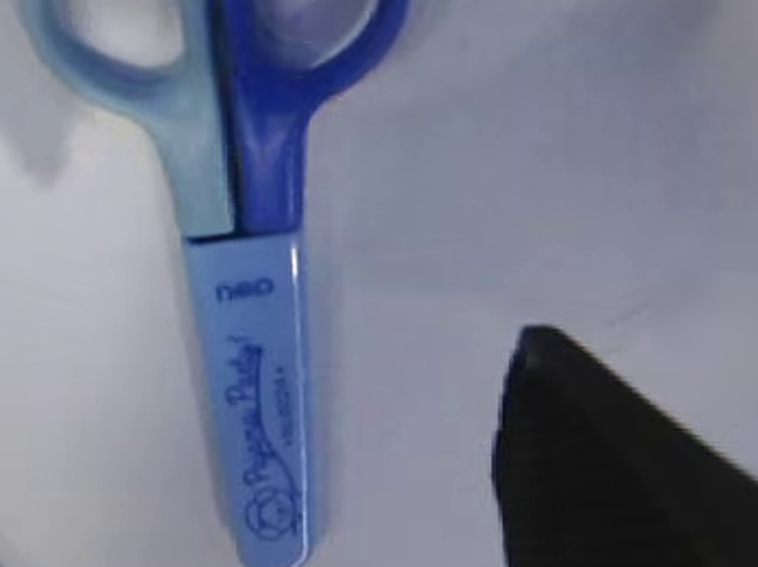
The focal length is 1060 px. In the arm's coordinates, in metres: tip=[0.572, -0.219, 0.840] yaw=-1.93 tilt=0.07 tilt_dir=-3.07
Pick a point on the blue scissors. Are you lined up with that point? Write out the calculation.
Blue scissors: pixel (234, 204)
Spot straight below the gripper: (216, 194)
Gap right in the image ≈ 0.003 m
Gap up in the image ≈ -0.002 m
Image right, in the arm's axes = (cos(yaw), sin(yaw)) = (cos(-1.93), sin(-1.93)) = (-0.352, -0.936)
Image up, in the arm's axes = (-sin(yaw), cos(yaw)) = (0.936, -0.352)
Move = gap right × image right + gap up × image up = 0.003 × (-0.352, -0.936) + (-0.002) × (0.936, -0.352) = (-0.003, -0.002) m
New position = tip + move = (0.572, -0.219) + (-0.003, -0.002) = (0.569, -0.221) m
Distance to move = √((-0.003)² + (-0.002)²) = 0.004 m
Lined up (within 0.02 m)? 0.004 < 0.02, so yes
